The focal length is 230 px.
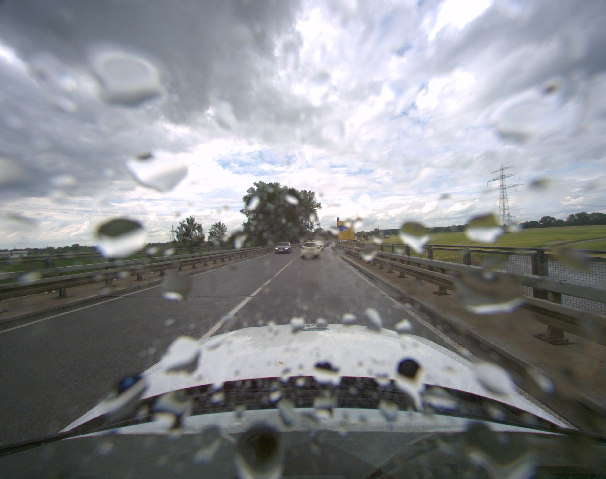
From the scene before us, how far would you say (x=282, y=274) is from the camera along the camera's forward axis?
421 inches

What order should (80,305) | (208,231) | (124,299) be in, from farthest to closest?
(208,231) > (124,299) > (80,305)

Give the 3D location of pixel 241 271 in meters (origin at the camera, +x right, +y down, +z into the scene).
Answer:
(-3.46, 1.71, 11.84)

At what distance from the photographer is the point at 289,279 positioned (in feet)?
29.9

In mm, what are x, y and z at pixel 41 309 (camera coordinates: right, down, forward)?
(-5918, 1568, 5045)

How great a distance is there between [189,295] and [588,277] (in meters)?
8.50

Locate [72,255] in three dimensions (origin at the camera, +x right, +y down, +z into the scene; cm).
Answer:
(-764, 57, 738)

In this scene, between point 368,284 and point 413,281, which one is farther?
point 368,284

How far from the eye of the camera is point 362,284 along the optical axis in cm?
772

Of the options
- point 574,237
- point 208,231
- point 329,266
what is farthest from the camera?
point 574,237

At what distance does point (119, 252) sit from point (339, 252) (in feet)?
67.9

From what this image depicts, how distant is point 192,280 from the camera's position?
30.1ft

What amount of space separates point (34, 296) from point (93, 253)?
202cm

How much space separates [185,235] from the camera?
47.0 meters

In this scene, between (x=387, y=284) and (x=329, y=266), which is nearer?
(x=387, y=284)

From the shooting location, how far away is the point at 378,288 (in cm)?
703

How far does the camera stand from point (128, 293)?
703 cm

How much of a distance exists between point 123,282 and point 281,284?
5.81 meters

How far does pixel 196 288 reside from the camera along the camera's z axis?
741cm

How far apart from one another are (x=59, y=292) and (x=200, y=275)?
440 centimetres

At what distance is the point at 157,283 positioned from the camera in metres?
8.58

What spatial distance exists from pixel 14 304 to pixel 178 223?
47.6 metres
